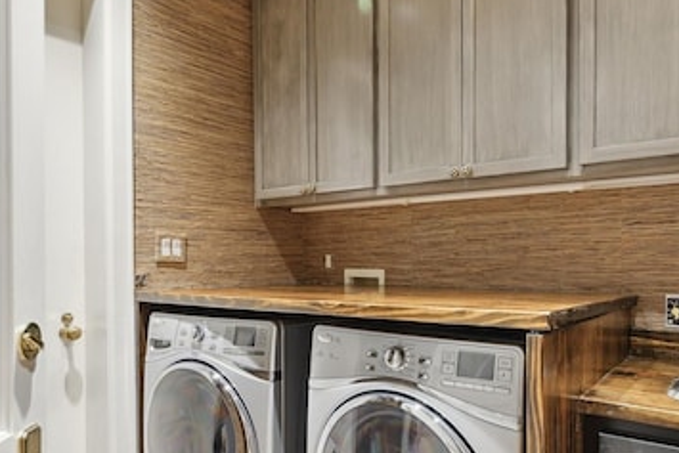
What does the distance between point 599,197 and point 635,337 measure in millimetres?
543

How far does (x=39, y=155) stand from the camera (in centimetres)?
80

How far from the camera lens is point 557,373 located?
116 cm

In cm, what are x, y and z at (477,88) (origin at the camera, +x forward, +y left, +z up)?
(186, -50, 49)

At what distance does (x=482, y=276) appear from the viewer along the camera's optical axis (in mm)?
2208

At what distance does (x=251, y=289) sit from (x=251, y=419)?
2.57 ft

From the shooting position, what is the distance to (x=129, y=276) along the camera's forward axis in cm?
222

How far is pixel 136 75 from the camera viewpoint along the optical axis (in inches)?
90.7

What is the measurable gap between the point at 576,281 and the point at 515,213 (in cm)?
39

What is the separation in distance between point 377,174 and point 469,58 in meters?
0.58

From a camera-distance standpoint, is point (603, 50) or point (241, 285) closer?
point (603, 50)

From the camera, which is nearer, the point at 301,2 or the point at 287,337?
the point at 287,337

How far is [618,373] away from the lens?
149 cm

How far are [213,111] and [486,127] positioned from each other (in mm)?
1320

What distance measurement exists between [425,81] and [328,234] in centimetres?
108

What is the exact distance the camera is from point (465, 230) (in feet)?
7.48

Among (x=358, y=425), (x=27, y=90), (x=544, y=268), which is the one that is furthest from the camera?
(x=544, y=268)

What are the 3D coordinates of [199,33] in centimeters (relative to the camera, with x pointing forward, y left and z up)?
(253, 59, 85)

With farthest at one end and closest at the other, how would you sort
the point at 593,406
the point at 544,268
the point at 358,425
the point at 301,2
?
1. the point at 301,2
2. the point at 544,268
3. the point at 358,425
4. the point at 593,406

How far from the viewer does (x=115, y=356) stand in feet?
7.16

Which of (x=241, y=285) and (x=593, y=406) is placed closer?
(x=593, y=406)

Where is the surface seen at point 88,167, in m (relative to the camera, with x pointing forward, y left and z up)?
(2.29, 0.97, 0.22)

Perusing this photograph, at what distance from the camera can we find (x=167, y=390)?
202cm
